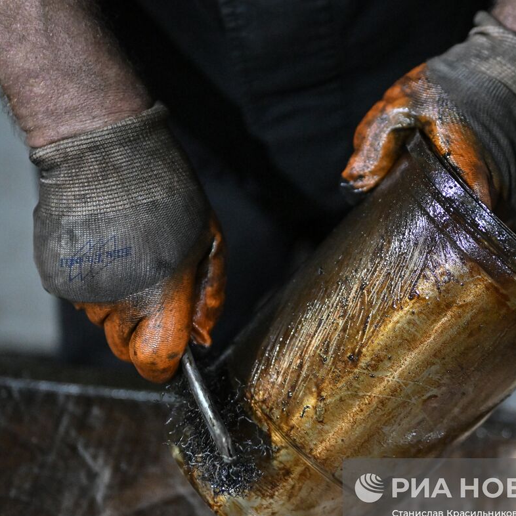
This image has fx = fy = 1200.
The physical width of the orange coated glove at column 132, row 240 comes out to 0.11 m.
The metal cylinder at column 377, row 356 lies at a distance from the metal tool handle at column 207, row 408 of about 0.11 m.
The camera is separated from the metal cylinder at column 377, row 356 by 0.70 m.
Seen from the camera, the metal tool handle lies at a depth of 0.73 m.
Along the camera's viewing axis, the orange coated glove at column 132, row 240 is 0.73 m out.
